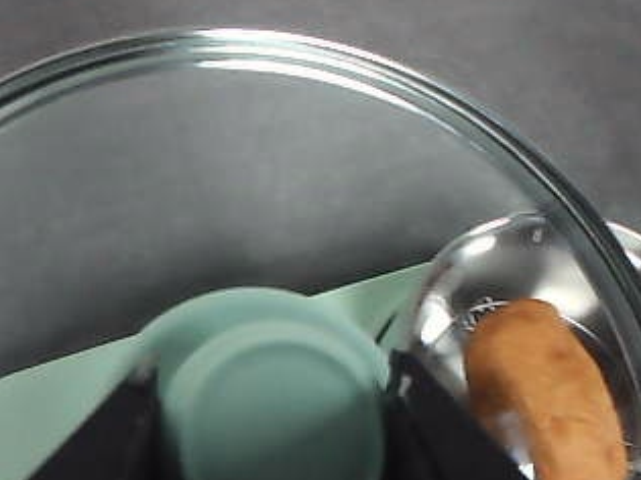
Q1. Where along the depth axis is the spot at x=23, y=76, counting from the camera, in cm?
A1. 17.0 centimeters

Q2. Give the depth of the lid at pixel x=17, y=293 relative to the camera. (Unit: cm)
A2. 49.7 centimeters

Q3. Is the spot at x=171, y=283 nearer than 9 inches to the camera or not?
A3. no

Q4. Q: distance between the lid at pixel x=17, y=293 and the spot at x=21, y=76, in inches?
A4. 13.8 inches

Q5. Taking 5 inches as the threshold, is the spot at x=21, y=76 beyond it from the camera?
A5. yes

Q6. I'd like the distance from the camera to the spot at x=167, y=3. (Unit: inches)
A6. 24.3 inches

